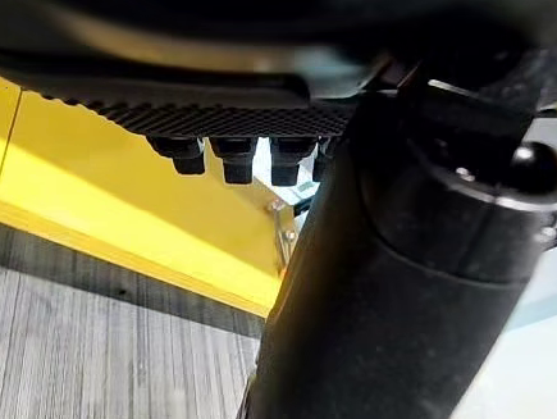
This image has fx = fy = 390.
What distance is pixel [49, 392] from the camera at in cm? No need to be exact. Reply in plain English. Pixel [49, 392] sits about 55 cm away.
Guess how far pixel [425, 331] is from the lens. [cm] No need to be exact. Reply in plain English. Looks like 7 cm.
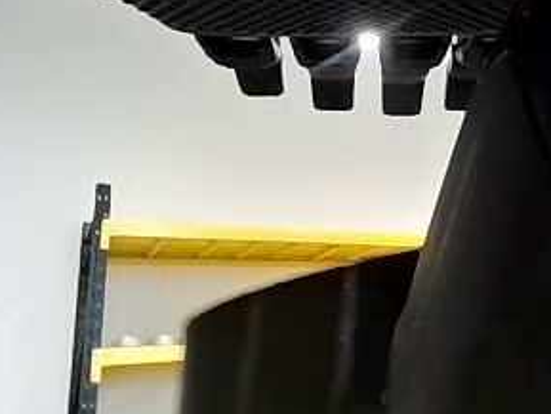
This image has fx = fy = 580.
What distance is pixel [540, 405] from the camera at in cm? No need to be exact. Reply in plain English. Pixel [540, 405] sits about 8 cm away.
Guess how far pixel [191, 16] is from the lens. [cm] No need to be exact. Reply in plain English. Looks like 9 cm.
